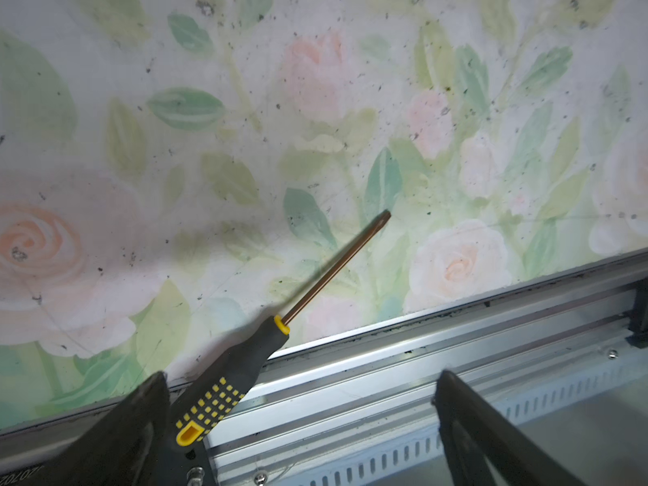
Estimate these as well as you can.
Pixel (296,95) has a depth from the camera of 15.0 centimetres.
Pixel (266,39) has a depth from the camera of 13.9 centimetres.
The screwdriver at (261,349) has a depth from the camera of 16.9 centimetres.
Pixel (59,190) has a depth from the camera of 12.9 centimetres.
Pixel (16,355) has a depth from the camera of 14.3 centimetres.
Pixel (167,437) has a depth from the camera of 17.0 centimetres.
